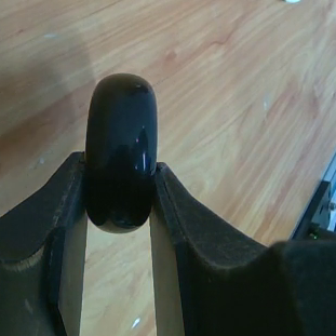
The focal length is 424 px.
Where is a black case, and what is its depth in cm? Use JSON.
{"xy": [120, 137], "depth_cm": 11.2}
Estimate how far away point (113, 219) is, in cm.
11.3
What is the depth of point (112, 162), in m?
0.110
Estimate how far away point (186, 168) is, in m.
0.243
